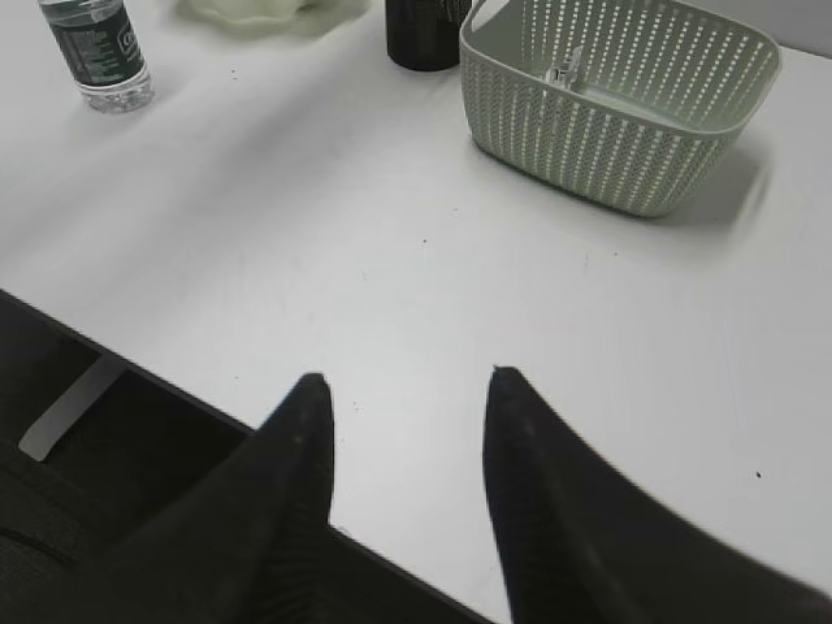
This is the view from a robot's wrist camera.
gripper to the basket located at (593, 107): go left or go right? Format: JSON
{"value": "right"}
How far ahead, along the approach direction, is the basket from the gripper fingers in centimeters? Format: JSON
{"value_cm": 30.5}
